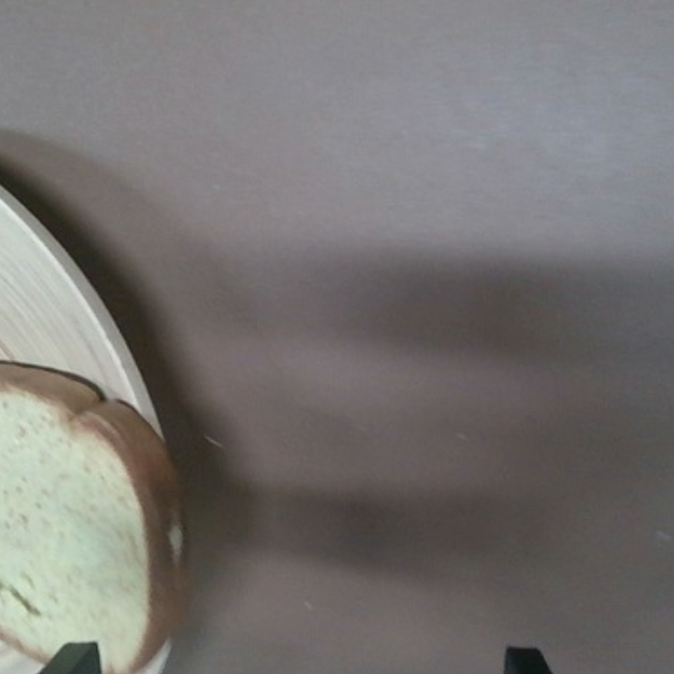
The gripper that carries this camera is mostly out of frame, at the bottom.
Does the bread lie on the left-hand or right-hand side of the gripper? left
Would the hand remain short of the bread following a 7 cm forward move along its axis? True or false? true
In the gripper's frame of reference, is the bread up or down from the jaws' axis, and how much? up 1.0 cm
